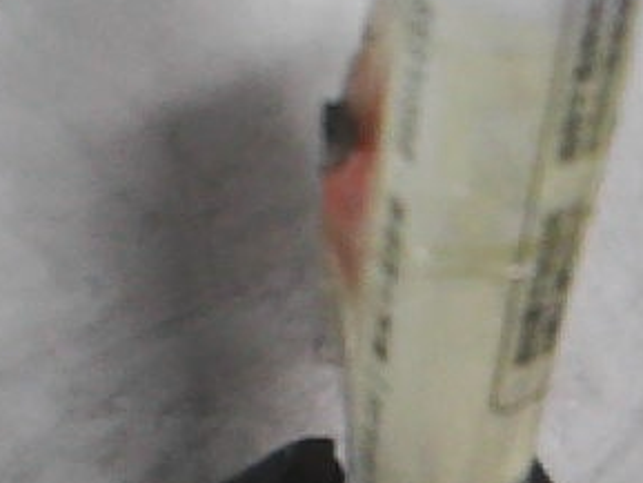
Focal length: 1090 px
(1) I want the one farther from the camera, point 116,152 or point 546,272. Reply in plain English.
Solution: Of point 116,152 and point 546,272, the camera is farther from point 116,152.
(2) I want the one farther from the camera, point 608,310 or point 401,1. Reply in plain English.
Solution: Of point 608,310 and point 401,1, the camera is farther from point 608,310.
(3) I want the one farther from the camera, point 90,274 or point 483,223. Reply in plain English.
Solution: Of point 90,274 and point 483,223, the camera is farther from point 90,274.
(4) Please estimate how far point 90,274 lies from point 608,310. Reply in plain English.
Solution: The Euclidean distance from point 90,274 to point 608,310 measures 2.8 inches.
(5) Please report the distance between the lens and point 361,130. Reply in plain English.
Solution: From where the picture was taken, point 361,130 is about 3.1 inches away.
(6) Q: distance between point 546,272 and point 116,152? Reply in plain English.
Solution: Point 116,152 lies at a distance from point 546,272 of about 1.7 inches.
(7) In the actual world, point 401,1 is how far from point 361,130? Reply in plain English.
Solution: The straight-line distance between point 401,1 and point 361,130 is 0.7 inches.
